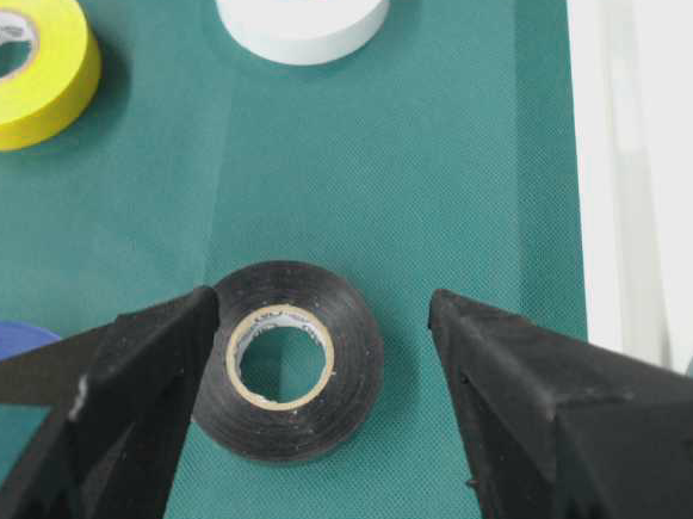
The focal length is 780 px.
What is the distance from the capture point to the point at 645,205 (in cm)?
30.2

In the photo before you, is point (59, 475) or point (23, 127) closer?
point (59, 475)

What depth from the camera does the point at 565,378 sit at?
0.098 meters

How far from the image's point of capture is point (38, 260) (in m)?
0.296

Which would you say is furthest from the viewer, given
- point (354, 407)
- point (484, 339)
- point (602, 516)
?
point (354, 407)

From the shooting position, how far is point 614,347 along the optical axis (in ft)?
0.786

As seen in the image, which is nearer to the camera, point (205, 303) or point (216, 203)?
point (205, 303)

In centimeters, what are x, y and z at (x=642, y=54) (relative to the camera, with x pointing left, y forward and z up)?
(-12.4, 32.8, 8.6)

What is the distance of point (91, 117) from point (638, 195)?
22.2 cm

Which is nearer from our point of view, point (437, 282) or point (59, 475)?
point (59, 475)

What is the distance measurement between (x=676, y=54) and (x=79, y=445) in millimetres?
312

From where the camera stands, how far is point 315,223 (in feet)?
0.990

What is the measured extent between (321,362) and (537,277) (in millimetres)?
88

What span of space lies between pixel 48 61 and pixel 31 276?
8.5 centimetres

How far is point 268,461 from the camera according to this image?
9.87 inches

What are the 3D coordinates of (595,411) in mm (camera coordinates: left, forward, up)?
(-28, 87, -17)

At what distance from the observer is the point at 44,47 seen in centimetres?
30.9

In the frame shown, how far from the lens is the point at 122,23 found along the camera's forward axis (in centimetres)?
33.7

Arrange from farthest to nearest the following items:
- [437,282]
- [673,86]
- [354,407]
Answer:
[673,86] > [437,282] > [354,407]

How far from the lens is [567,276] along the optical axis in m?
0.293

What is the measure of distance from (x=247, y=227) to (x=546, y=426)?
21.9cm

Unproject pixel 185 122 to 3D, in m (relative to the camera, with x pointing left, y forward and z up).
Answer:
(0.066, 0.318, 0.056)
